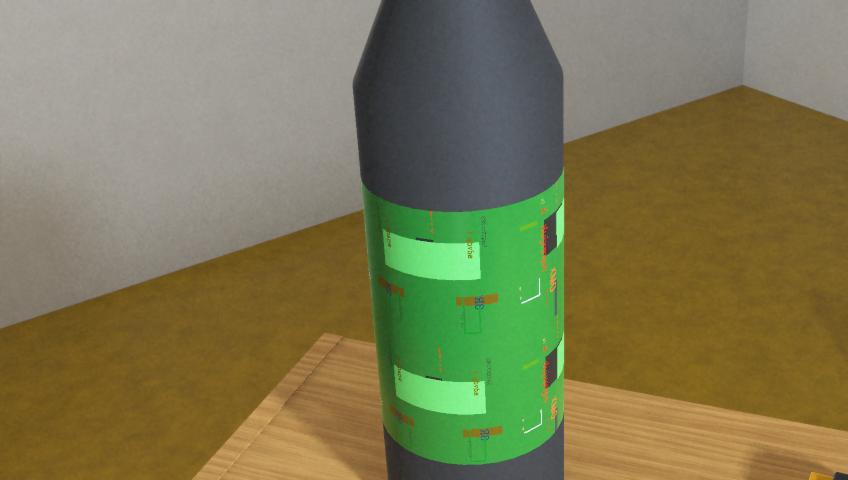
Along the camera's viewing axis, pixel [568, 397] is 1.8 feet out.
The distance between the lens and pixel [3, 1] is 10.2 feet.
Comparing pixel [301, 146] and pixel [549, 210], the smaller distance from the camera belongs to pixel [549, 210].
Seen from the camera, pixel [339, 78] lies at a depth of 12.3 feet.
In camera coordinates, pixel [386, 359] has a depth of 1.5 feet.
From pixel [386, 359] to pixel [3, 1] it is 9.6 feet.
